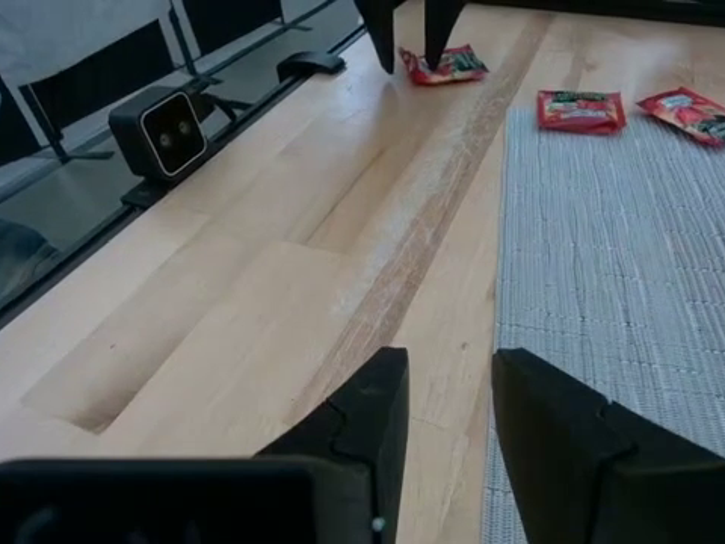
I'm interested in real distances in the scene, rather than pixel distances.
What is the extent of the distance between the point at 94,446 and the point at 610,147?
354mm

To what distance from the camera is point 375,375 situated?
85 mm

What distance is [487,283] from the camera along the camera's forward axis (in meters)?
0.255

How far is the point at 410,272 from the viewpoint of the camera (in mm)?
266

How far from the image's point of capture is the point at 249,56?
271.0 centimetres

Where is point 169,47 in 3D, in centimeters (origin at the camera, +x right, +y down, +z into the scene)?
(-91.7, -107.4, 242.7)

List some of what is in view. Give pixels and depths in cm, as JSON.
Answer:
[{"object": "grey woven mat", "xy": [642, 257], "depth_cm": 25.8}]

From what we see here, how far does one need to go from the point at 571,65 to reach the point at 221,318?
38.6 centimetres

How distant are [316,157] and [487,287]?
16.7 centimetres

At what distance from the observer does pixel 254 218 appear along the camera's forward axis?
31.0cm

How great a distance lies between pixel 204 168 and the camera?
0.356 metres

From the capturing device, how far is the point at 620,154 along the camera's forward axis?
0.330 meters

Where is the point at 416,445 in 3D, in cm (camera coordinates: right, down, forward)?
(2.2, 6.9, 19.5)

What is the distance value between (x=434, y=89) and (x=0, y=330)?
0.345 metres

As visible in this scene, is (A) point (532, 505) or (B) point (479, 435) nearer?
(A) point (532, 505)

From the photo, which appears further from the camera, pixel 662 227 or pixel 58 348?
pixel 662 227

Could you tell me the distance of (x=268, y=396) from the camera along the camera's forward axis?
218mm

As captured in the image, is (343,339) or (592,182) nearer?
(343,339)
